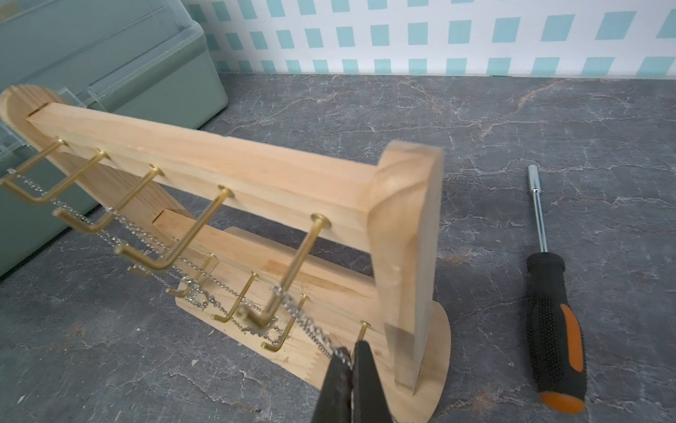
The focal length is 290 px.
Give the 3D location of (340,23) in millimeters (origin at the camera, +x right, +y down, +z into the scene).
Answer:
(6, -288, 466)

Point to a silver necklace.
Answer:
[308,321]

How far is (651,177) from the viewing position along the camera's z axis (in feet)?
0.84

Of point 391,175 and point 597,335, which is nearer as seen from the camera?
point 391,175

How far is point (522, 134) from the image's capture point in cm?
32.1

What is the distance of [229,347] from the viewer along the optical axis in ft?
0.84

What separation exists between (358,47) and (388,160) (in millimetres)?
492

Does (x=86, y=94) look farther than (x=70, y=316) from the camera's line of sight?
Yes

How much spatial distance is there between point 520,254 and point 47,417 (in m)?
0.43

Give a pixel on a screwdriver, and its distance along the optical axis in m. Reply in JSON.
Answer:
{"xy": [555, 315], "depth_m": 0.185}

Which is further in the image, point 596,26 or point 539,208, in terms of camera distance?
point 596,26

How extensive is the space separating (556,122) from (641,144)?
7.7 cm

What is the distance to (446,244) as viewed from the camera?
26.5 cm

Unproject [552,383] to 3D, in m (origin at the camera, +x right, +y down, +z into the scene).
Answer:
(0.130, 0.097, 0.168)

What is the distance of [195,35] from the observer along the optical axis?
15.91 inches

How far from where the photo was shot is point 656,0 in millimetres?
314

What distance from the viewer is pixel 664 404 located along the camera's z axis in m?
0.17

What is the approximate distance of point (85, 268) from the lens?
350mm

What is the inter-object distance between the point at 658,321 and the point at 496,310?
0.345 feet
